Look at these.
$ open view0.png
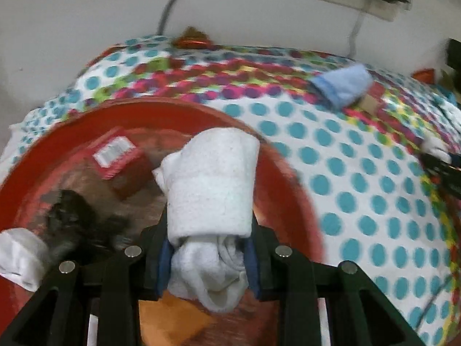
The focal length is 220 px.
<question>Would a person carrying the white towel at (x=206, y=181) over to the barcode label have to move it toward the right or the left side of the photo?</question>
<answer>left</answer>
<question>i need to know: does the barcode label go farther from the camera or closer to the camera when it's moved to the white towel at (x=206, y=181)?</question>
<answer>closer</answer>
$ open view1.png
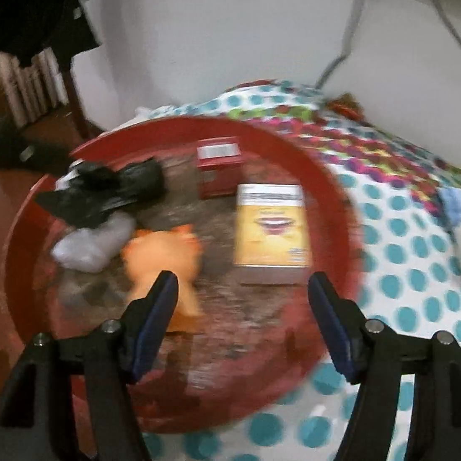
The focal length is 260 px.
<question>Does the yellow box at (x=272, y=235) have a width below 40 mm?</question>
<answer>no</answer>
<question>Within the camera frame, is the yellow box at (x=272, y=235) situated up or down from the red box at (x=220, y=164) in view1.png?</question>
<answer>down</answer>
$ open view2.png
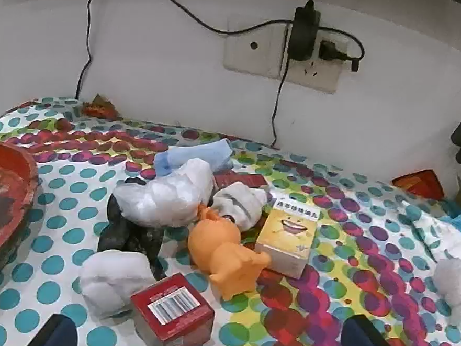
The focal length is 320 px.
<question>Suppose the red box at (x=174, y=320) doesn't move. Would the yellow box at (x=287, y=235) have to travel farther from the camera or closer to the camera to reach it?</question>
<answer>closer</answer>
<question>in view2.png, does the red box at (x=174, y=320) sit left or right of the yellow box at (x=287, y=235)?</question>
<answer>left</answer>
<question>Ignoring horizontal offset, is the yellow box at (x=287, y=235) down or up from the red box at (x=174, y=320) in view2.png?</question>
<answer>up</answer>
